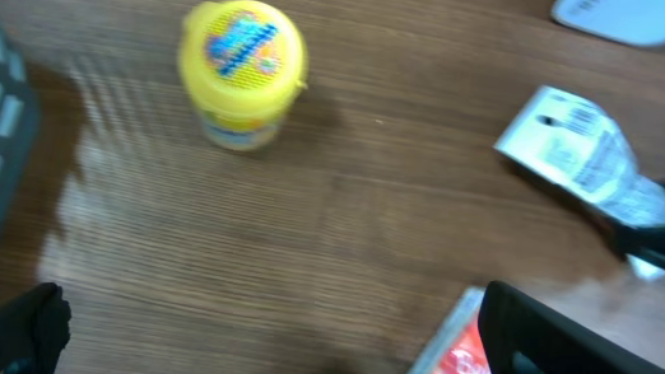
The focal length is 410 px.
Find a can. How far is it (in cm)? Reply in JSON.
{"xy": [241, 56], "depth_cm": 17.9}
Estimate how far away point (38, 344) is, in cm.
8.5
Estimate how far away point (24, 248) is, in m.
0.245
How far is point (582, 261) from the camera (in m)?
0.271
